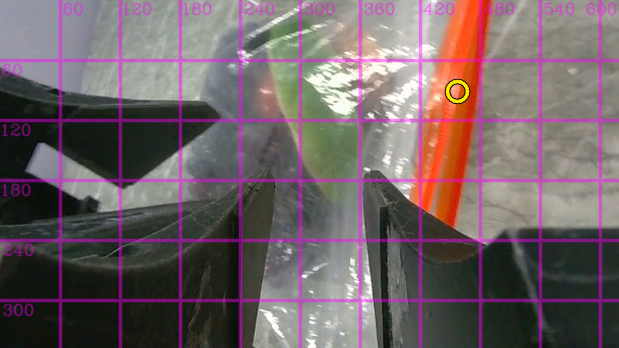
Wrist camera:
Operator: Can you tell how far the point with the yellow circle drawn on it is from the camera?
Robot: 18.2 centimeters
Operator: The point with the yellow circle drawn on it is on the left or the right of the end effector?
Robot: right
